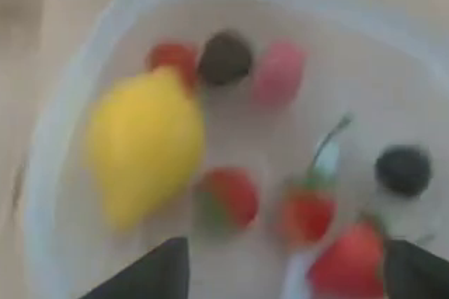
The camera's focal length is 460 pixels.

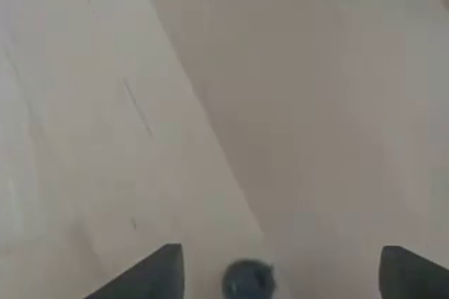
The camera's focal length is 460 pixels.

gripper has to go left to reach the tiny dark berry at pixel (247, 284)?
Yes.

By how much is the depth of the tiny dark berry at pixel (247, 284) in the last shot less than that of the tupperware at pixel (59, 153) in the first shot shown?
61 mm.

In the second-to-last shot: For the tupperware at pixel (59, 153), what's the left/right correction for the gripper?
94 mm left.

